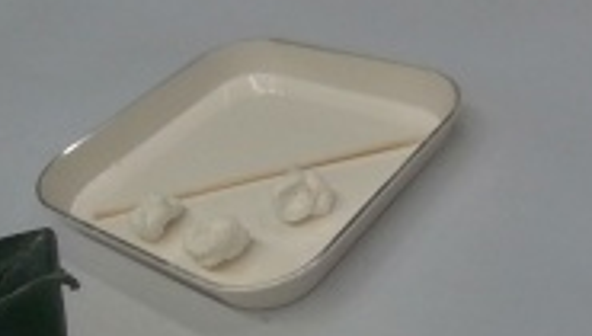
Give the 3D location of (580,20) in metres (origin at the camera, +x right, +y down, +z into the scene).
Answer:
(0.149, -0.077, 0.362)

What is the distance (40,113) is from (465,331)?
11.00 inches

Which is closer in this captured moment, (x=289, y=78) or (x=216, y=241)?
(x=216, y=241)

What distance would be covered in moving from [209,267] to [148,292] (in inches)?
1.06

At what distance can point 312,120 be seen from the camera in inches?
13.16

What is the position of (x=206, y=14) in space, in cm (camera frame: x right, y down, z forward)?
(-5.8, -9.9, 46.4)

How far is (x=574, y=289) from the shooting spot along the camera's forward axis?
224mm

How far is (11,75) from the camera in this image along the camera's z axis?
1.470 feet

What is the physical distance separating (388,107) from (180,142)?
10.2 centimetres

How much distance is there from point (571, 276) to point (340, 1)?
26.1 centimetres

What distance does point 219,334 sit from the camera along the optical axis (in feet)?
0.792

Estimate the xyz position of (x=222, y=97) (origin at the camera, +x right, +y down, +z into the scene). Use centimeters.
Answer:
(-3.8, -3.6, 36.9)

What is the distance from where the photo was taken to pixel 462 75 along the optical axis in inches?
13.53

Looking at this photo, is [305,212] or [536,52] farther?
[536,52]

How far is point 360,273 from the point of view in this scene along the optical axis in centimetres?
25.0

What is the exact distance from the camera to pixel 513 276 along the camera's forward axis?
23.4cm

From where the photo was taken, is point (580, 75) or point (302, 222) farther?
point (580, 75)

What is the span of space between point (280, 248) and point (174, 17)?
0.250m

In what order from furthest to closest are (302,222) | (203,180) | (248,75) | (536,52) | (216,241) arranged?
(248,75), (536,52), (203,180), (302,222), (216,241)

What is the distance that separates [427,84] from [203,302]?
142 mm

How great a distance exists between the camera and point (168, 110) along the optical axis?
0.355 meters

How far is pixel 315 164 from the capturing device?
11.98 inches

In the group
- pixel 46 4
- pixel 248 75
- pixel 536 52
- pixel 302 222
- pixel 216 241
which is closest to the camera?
pixel 216 241
